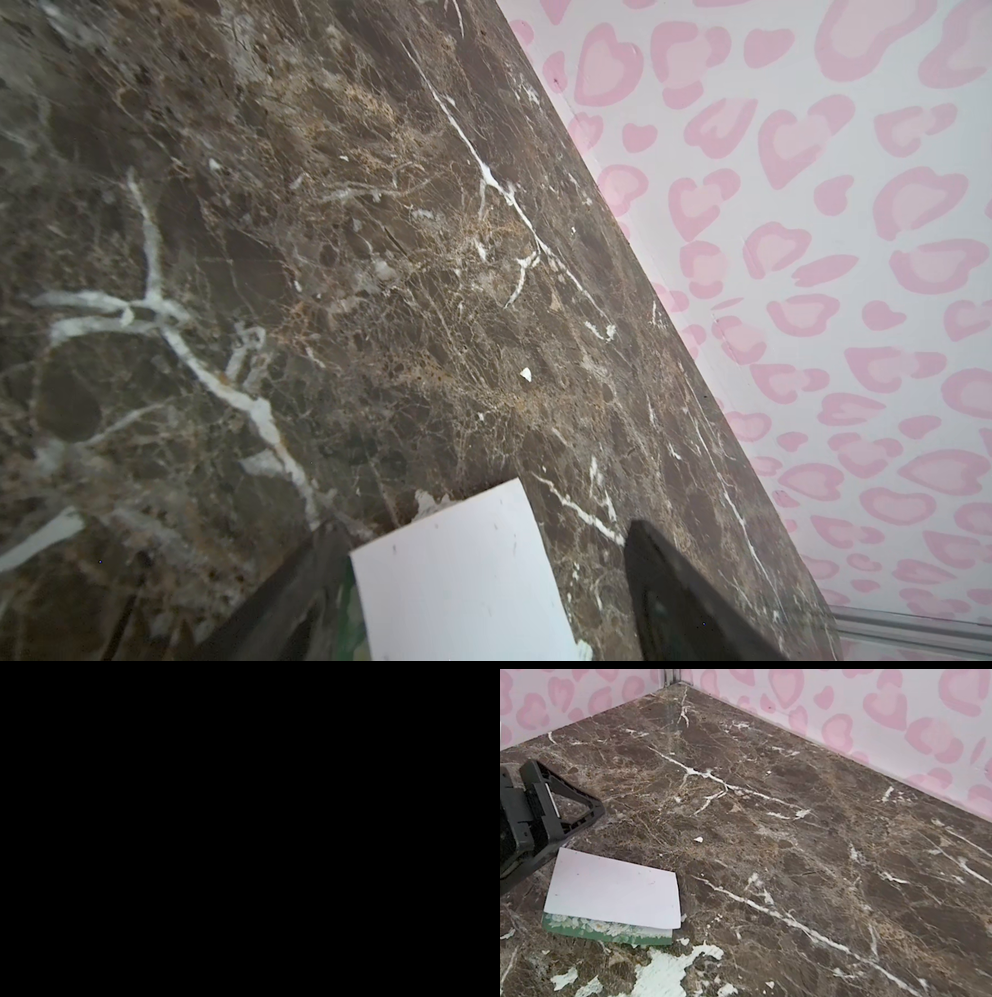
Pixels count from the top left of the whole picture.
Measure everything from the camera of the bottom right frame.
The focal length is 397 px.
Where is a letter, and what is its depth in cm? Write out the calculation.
Pixel: (614, 891)
Endpoints: (549, 888), (681, 917)
Size in the image = √((681 − 549)² + (917 − 888)²) = 135 px
True size ≈ 12.8 cm
Depth = focal length × true size / size in the image = 397 × 12.8 / 135 = 37.6 cm
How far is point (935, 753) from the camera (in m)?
0.546
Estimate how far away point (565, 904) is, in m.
0.368
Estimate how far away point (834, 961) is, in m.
0.360
